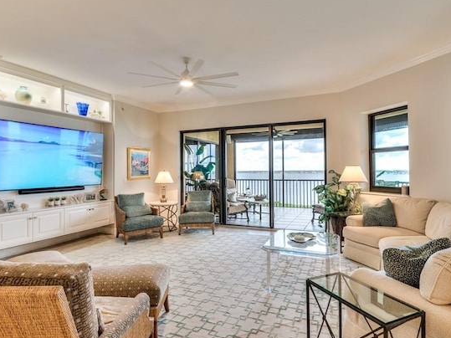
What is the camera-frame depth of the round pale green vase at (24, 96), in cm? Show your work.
Opposite edges: (23, 86), (23, 103)
Actual span across the line of sight: about 26.1 cm
Span in pixels = 103 - 86 = 17 px
Focal length: about 260 px
Depth = focal length * actual span / span in pixels = 260 * 26.1 / 17 = 399.2 cm
